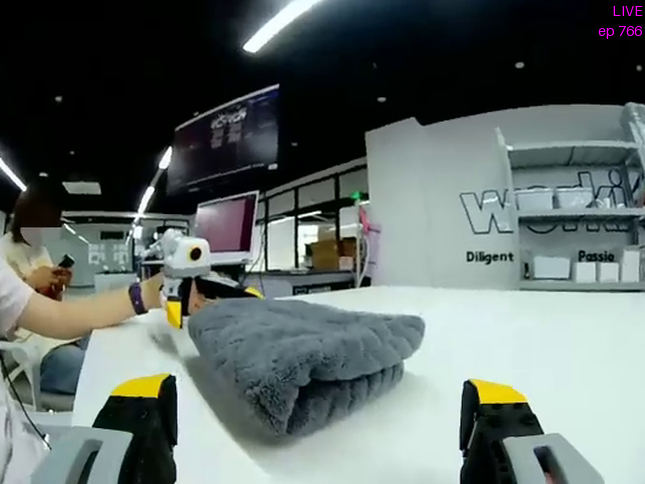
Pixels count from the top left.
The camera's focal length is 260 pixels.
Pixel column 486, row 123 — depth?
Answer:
The camera is 2.222 meters from pixel column 486, row 123.
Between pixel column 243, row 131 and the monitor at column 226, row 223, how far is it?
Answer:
Estimated: 0.344 meters.
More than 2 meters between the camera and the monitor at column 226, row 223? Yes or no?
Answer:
no
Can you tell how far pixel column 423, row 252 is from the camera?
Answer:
About 2.593 meters from the camera.
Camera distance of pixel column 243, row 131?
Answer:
Depth: 0.835 meters.
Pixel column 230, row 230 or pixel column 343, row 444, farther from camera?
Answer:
Pixel column 230, row 230, by depth.
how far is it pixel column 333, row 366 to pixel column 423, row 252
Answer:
It's about 2.668 meters.
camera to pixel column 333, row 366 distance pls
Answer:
The camera is 0.146 meters from pixel column 333, row 366.
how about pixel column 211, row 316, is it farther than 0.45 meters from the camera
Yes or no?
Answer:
no
